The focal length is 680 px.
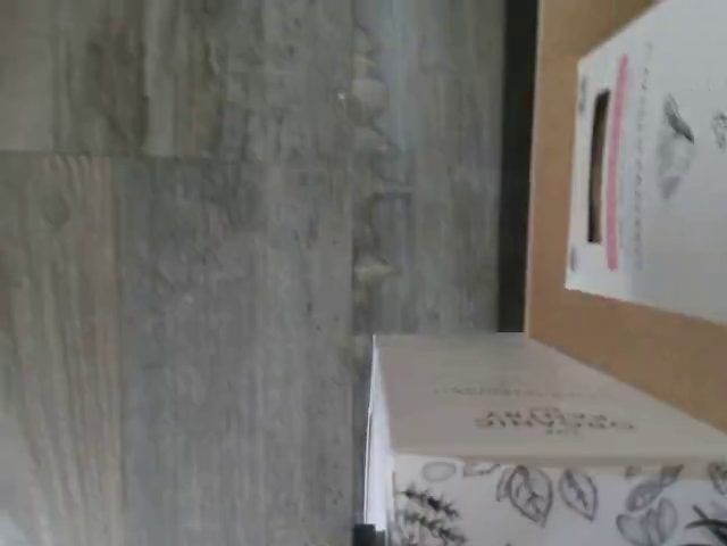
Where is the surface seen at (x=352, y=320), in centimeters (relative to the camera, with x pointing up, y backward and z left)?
(-2.2, -43.4, 1.3)

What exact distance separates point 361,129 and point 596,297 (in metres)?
0.173

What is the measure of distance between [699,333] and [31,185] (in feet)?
1.286

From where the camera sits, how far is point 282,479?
17.22 inches

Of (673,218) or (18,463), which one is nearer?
(673,218)

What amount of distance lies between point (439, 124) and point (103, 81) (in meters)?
0.203

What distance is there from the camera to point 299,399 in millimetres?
434

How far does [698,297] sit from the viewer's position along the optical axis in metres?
0.242

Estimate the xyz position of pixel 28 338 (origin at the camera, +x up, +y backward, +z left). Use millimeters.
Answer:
(-32, -416, 208)

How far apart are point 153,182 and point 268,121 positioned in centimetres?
7.8

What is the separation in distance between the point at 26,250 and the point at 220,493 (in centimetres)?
18.9

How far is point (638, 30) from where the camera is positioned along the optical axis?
28.8 cm

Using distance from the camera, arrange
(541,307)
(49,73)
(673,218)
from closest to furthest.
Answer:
(673,218) → (541,307) → (49,73)

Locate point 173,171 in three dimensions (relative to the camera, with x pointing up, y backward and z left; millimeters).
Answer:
(69, -415, 121)

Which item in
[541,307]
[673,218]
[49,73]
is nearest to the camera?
[673,218]

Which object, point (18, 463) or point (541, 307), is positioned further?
point (18, 463)

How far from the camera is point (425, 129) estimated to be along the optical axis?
42.9cm

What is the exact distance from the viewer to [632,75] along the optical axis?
0.291 m

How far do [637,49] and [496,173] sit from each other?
153 millimetres

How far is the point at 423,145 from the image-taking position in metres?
0.429

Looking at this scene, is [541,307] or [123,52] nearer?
[541,307]

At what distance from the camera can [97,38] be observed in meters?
0.406

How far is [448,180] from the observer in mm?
433
